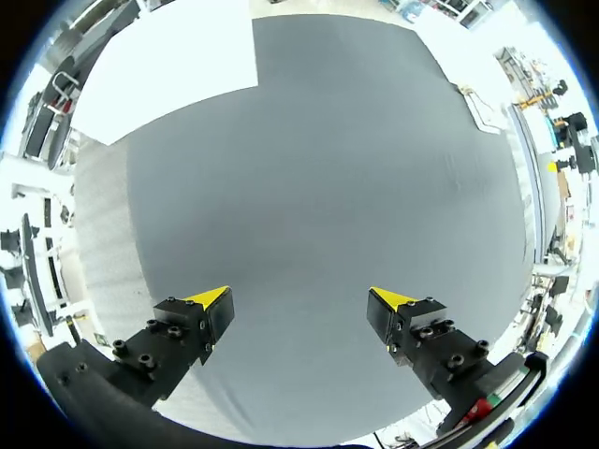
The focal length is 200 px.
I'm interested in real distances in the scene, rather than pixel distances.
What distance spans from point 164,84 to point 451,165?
684 millimetres

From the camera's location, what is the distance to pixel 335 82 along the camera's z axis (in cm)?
32.6

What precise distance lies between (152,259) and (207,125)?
0.263 metres

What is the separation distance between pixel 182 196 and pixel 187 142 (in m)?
0.101

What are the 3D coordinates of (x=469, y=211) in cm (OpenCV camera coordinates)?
(41.4, -2.7, 34.9)

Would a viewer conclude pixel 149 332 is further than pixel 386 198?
No

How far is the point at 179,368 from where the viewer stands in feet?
0.151

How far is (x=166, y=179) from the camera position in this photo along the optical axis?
0.290m

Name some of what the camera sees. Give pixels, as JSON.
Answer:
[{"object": "lighter ribbed band", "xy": [99, 253]}]

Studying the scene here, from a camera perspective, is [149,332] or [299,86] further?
[299,86]

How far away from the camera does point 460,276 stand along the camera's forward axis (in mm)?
341

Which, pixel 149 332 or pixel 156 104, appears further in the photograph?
pixel 156 104

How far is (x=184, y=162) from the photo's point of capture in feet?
0.967

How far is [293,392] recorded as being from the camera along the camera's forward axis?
0.296 m

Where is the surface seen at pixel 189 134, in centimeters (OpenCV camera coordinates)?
(-20.0, -16.3, 29.6)

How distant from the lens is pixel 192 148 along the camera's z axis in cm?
29.7

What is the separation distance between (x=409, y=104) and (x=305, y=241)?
0.389 meters

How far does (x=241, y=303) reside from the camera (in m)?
0.296
